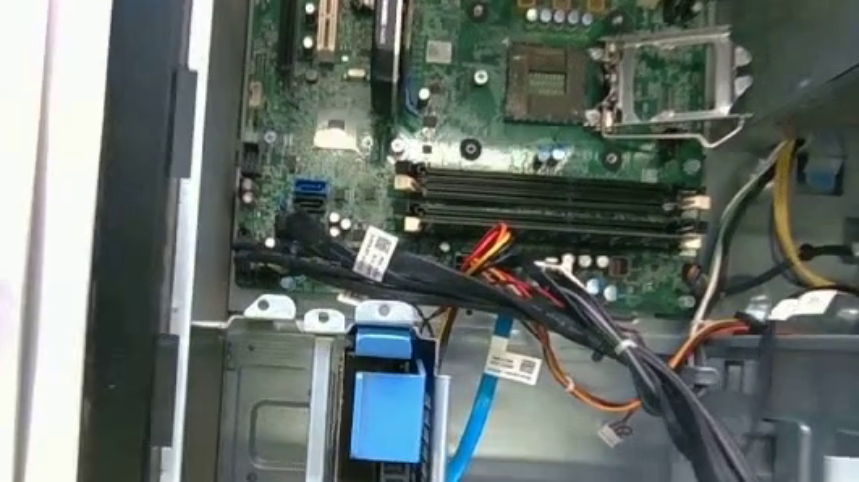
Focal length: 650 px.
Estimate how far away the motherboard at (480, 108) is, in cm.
33.6
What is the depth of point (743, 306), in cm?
34.6
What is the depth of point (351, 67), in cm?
33.6
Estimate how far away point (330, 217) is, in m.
0.326
